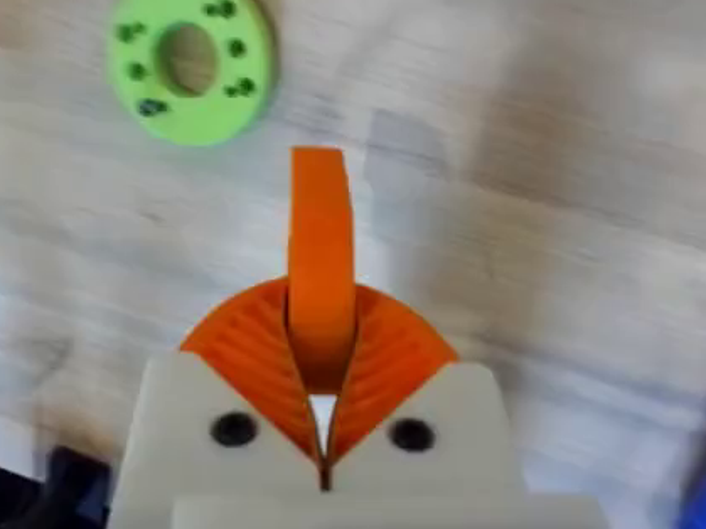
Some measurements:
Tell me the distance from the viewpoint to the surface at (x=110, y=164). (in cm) 36.3 centimetres
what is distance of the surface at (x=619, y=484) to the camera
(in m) 0.388 metres
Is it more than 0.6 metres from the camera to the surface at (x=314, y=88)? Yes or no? no
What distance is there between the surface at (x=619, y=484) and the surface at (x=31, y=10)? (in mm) 446 millimetres
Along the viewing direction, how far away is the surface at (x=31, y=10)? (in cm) 33.7 centimetres
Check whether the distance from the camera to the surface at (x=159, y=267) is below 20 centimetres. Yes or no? no
